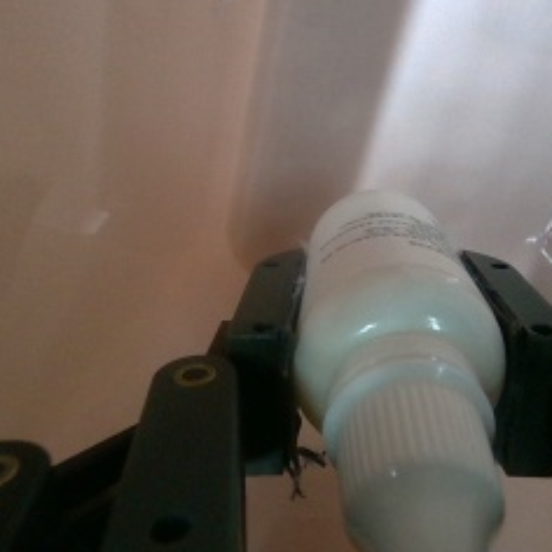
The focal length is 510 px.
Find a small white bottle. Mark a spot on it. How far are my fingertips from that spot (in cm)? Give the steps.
Where the fingertips would meet: at (369, 300), depth ≈ 11.2 cm
Small white bottle: at (401, 354), depth ≈ 6.9 cm
Ahead = object depth - fingertip depth = 6.9 - 11.2 = -4.3 cm
Right of the fingertips ≈ 0.1 cm
Down from the fingertips ≈ 0.5 cm
Straight-line distance = sqrt(ahead^2 + right^2 + down^2) = sqrt((-4.3)^2 + 0.1^2 + 0.5^2) = 4.3 cm
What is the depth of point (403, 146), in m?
0.14
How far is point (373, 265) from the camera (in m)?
0.08
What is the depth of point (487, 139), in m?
0.14
